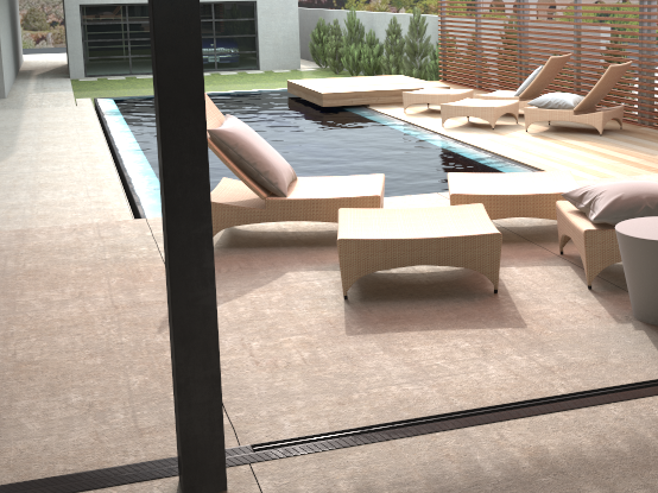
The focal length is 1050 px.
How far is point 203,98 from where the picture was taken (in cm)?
285

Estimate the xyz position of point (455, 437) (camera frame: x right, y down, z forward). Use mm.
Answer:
(406, 609, 3375)

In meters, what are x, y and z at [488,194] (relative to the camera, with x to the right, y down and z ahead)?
(0.89, -0.29, 5.82)

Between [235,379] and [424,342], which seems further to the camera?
[424,342]

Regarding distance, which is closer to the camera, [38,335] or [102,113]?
[38,335]

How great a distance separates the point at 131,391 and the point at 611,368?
1.79 metres

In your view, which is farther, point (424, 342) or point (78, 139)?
point (78, 139)

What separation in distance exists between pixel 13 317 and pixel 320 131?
8433 millimetres

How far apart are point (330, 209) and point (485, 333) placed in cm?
174

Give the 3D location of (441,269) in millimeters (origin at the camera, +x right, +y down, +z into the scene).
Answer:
(581, 117, 5421)

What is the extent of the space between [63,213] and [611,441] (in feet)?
20.6

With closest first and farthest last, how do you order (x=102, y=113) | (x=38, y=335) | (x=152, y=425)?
(x=152, y=425) → (x=38, y=335) → (x=102, y=113)

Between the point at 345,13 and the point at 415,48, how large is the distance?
27.8ft

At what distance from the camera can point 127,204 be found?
8.95 meters

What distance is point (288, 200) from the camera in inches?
233

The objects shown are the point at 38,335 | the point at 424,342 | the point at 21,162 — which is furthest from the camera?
the point at 21,162

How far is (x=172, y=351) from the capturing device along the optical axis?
3.04m

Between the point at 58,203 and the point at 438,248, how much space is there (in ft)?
16.6

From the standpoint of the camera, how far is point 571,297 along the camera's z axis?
4833 millimetres

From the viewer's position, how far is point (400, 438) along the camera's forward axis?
3390 mm

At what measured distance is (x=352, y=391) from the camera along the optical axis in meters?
3.86

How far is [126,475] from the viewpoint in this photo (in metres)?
3.25

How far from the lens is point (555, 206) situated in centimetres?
580
